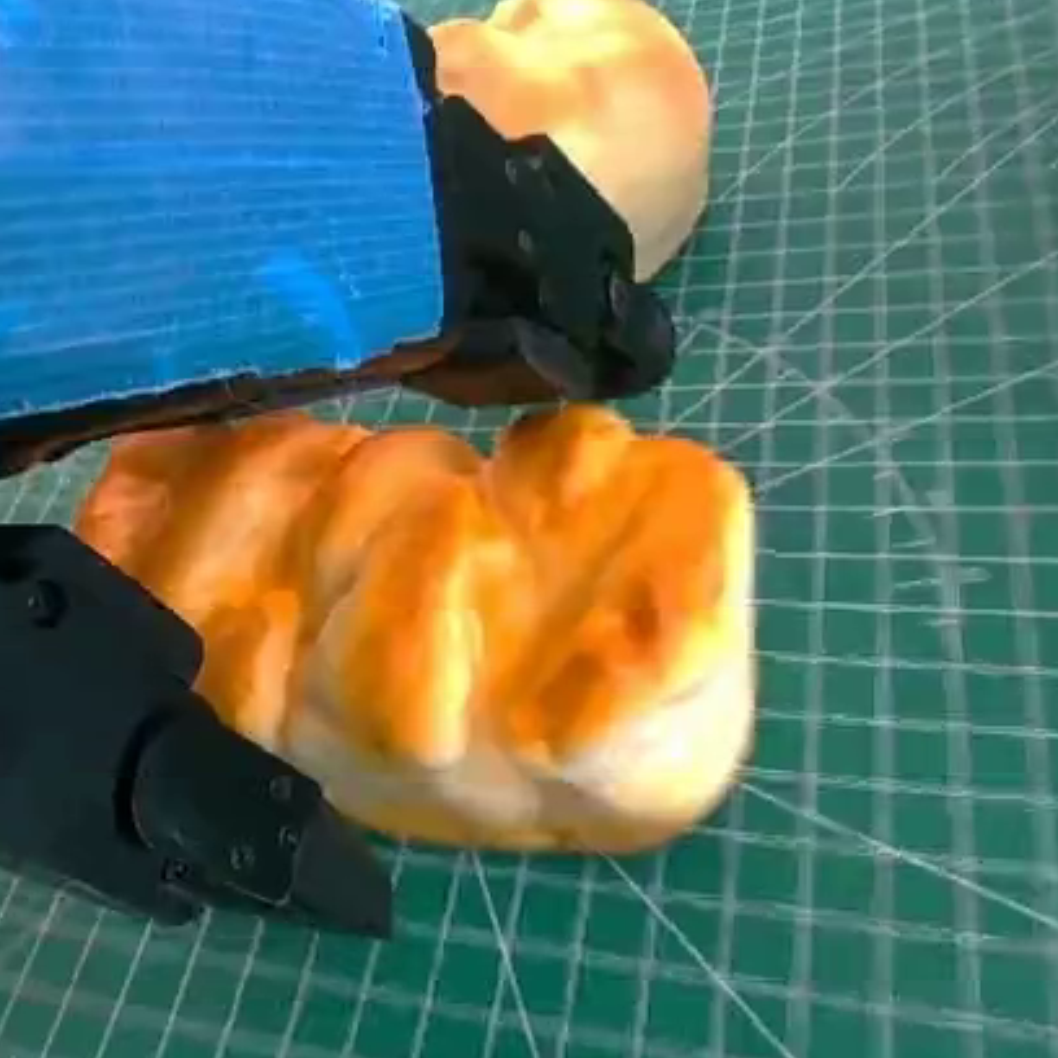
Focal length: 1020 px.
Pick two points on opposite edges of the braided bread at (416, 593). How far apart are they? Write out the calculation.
Physical size ≈ 5.9 cm
Edge pixels: (416, 426), (416, 841)
Size in pixels = 841 − 426 = 415 px
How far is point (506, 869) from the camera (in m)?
0.148
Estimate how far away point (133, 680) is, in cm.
9.1
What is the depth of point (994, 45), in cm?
23.1
